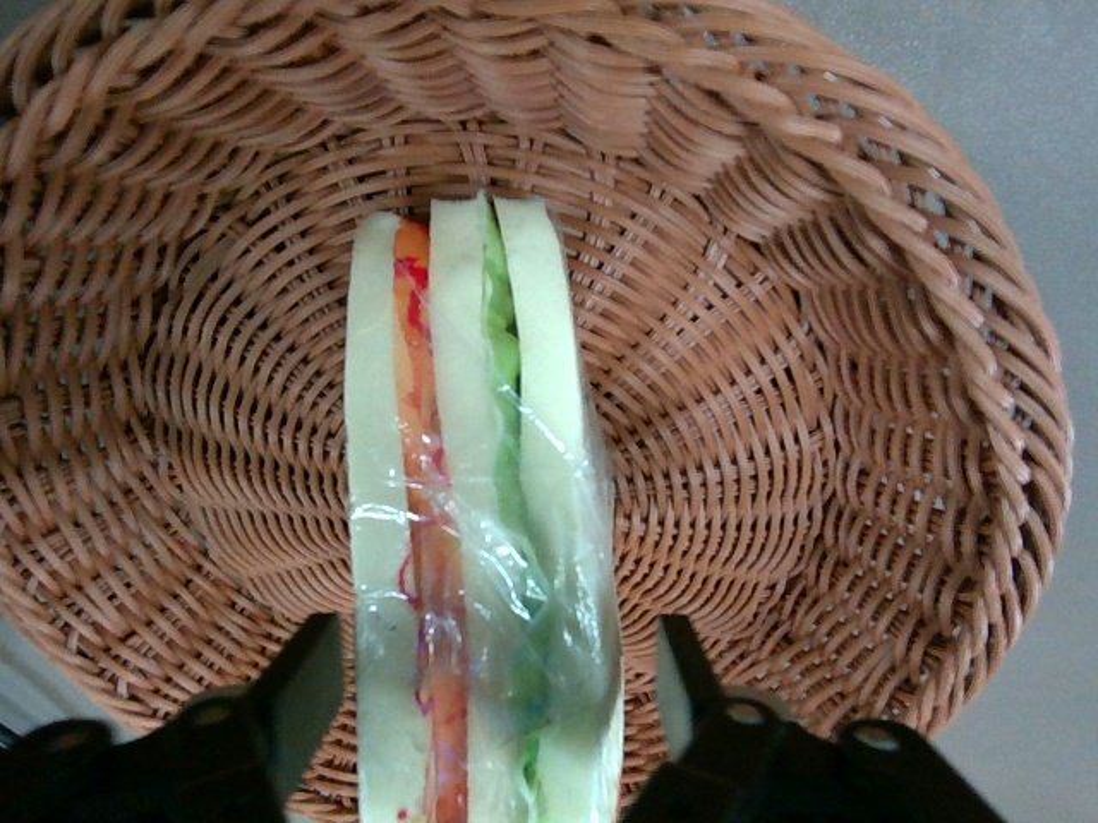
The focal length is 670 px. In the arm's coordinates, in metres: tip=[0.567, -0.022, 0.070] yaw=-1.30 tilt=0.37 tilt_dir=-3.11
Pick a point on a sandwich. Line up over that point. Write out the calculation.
Sandwich: at (482, 515)
Going straight down, the gripper lands at: (504, 633)
Offset right in the image ≈ 0.000 m
Offset up in the image ≈ 0.045 m
Image right, in the arm's axes = (cos(yaw), sin(yaw)) = (cos(-1.30), sin(-1.30)) = (0.267, -0.964)
Image up, in the arm's axes = (-sin(yaw), cos(yaw)) = (0.964, 0.267)
Move = offset right * image right + offset up * image up = 0.000 * (0.267, -0.964) + 0.045 * (0.964, 0.267) = (0.043, 0.012) m
Goal = tip + move = (0.567, -0.022) + (0.043, 0.012) = (0.610, -0.010) m
Distance to move = sqrt(0.043^2 + 0.012^2) = 0.045 m
Lined up to begin with (within 0.02 m)? 0.045 >= 0.02, so no
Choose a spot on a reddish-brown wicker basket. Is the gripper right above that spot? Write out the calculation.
Reddish-brown wicker basket: at (824, 343)
Going straight down, the gripper lands at: (504, 633)
Offset right in the image ≈ 0.081 m
Offset up in the image ≈ 0.054 m
Image right, in the arm's axes = (cos(yaw), sin(yaw)) = (cos(-1.30), sin(-1.30)) = (0.267, -0.964)
Image up, in the arm's axes = (-sin(yaw), cos(yaw)) = (0.964, 0.267)
Move = offset right * image right + offset up * image up = 0.081 * (0.267, -0.964) + 0.054 * (0.964, 0.267) = (0.074, -0.064) m
Goal = tip + move = (0.567, -0.022) + (0.074, -0.064) = (0.641, -0.086) m
Distance to move = sqrt(0.074^2 + (-0.064)^2) = 0.098 m
Lined up (within 0.02 m)? 0.098 >= 0.02, so no
